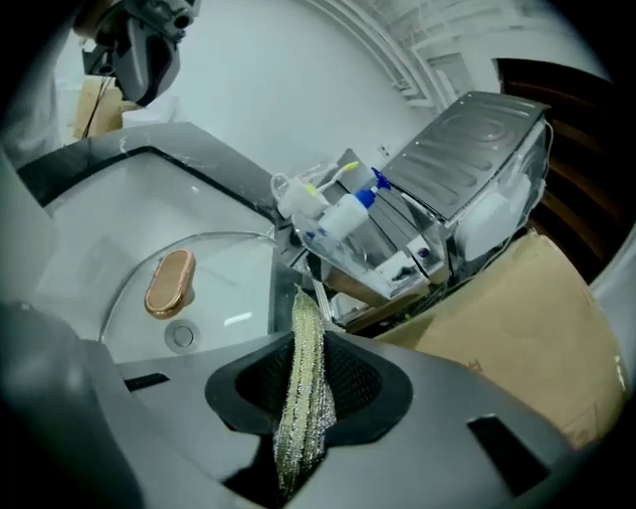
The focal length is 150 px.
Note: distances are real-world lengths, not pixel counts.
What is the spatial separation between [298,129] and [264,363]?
2082 millimetres

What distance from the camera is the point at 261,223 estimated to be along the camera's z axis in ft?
1.032

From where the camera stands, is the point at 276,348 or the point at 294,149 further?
the point at 294,149

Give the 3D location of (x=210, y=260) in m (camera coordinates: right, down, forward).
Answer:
(-0.206, 0.011, 0.254)

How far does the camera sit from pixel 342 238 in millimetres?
239

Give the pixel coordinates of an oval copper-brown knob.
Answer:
[171,283]

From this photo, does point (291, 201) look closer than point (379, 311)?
No

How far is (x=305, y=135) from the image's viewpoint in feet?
5.033

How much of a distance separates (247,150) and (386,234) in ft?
6.051

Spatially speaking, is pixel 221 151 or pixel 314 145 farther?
pixel 314 145

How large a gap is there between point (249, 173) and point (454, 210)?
0.621 m

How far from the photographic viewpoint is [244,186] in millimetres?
304

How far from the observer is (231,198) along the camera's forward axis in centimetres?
27.0

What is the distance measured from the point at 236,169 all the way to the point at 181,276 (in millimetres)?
335

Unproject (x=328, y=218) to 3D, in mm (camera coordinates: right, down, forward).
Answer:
(16, -57, 238)

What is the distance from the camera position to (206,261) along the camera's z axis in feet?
0.831

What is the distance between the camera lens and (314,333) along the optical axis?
0.327ft

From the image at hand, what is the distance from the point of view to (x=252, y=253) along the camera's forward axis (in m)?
0.249
